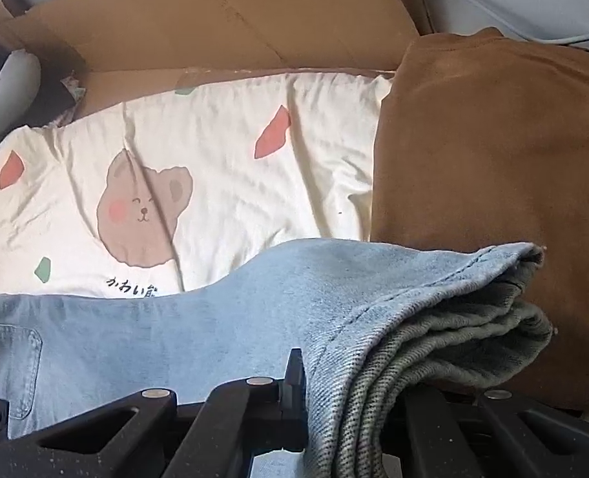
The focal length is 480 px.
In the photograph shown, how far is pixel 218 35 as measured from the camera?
0.660 metres

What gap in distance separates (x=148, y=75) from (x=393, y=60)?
0.492m

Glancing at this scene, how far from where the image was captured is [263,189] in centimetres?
60.4

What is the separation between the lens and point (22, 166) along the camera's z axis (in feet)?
2.695

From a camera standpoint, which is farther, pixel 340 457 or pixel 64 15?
pixel 64 15

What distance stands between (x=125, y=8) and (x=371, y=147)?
472 mm

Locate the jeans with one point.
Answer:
(436, 318)

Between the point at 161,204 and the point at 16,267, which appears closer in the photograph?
the point at 161,204

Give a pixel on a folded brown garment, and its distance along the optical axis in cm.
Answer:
(520, 207), 36.4 cm

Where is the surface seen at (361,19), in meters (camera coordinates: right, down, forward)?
(0.074, -0.252, 0.503)

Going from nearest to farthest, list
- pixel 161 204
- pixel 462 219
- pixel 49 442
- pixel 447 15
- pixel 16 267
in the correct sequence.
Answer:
1. pixel 49 442
2. pixel 462 219
3. pixel 447 15
4. pixel 161 204
5. pixel 16 267

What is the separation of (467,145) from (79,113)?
2.642ft

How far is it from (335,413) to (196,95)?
71.3 centimetres

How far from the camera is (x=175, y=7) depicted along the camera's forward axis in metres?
0.631

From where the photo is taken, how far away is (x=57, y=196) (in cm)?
78.4

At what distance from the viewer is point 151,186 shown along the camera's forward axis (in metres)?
0.693

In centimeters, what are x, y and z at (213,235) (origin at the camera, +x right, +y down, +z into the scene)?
(-10.5, -0.5, 61.2)

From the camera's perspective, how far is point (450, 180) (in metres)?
0.387

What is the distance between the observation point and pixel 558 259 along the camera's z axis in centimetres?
35.0
